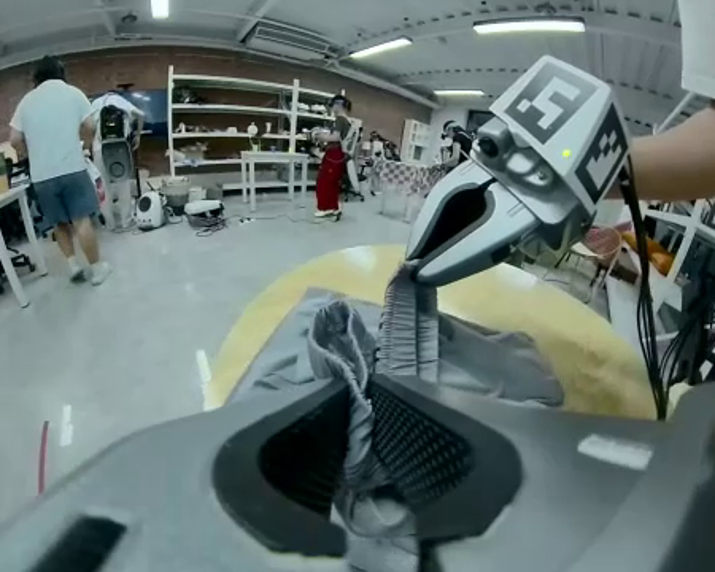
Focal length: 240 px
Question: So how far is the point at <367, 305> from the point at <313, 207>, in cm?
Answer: ~350.4 centimeters

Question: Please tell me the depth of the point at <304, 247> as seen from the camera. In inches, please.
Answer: ~87.2 inches

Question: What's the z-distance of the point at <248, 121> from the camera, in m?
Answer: ~3.420 meters

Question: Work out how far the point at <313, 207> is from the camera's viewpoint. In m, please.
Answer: ~3.501 meters

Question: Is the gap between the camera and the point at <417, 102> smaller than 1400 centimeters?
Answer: yes

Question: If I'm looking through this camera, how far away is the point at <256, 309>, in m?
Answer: ~0.277 meters

